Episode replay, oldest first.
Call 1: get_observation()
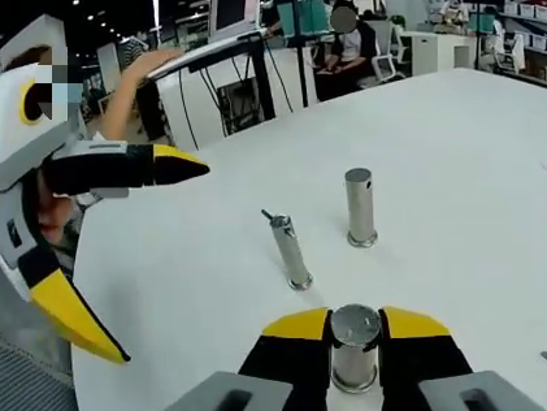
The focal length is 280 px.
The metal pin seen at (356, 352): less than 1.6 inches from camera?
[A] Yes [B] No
[B]
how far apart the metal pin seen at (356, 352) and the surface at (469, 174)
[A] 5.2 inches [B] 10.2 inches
[B]
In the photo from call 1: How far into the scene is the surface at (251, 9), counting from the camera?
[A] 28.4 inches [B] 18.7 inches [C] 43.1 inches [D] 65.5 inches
[B]
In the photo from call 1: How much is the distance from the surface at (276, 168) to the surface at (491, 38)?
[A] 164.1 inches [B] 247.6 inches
[A]
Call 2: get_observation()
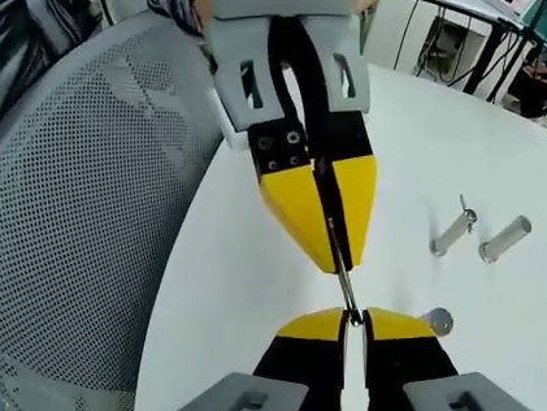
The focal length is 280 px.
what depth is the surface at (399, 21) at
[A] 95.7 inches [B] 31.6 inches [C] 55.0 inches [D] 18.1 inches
[C]
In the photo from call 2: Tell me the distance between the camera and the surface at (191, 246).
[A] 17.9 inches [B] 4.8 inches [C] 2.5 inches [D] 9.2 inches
[D]
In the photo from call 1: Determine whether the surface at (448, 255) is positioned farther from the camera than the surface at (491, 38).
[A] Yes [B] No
[B]
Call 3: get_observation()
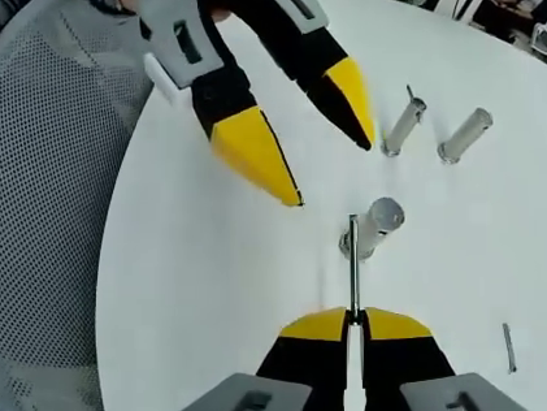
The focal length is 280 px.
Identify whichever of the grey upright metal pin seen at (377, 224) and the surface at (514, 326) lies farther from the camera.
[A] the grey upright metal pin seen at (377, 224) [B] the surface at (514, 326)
[B]
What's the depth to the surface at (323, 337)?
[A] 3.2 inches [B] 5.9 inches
[A]
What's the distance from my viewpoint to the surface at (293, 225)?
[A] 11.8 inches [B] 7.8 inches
[B]
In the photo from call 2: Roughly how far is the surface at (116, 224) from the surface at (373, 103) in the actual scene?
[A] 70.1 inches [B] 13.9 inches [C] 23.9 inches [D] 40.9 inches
[B]
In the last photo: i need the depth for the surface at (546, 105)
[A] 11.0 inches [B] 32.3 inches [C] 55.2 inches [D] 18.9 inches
[A]
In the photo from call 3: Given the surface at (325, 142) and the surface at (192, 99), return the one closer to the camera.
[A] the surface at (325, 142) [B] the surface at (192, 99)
[B]
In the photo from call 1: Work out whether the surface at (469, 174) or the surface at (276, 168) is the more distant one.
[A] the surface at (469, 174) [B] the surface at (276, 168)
[B]
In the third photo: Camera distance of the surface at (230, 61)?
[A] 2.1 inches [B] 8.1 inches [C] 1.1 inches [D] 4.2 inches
[D]
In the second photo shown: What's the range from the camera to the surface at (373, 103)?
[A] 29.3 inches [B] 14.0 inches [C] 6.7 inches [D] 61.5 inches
[B]
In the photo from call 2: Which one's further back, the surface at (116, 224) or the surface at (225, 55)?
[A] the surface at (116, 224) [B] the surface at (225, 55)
[A]
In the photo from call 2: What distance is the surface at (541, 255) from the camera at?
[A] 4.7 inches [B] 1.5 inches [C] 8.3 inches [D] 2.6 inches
[C]
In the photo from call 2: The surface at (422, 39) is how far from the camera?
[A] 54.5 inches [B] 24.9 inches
[A]
